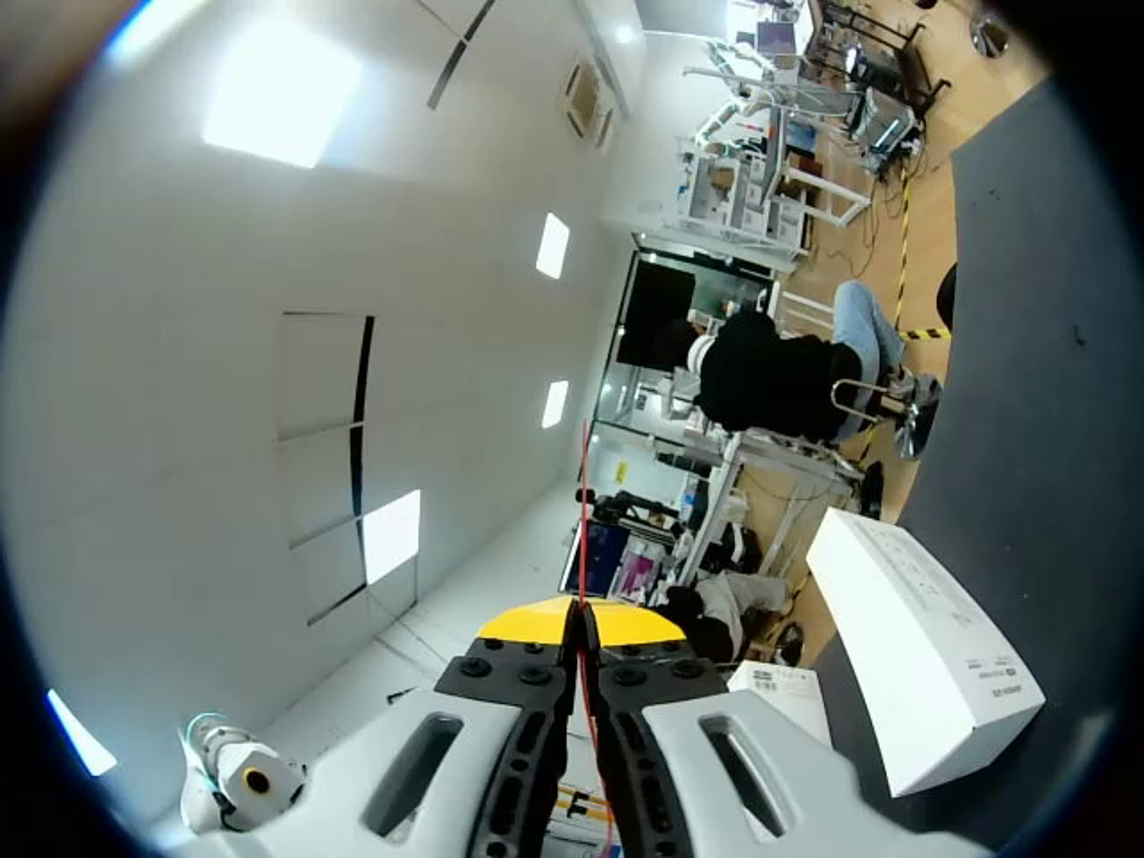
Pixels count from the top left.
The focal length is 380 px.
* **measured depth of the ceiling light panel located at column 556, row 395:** 487.7 centimetres
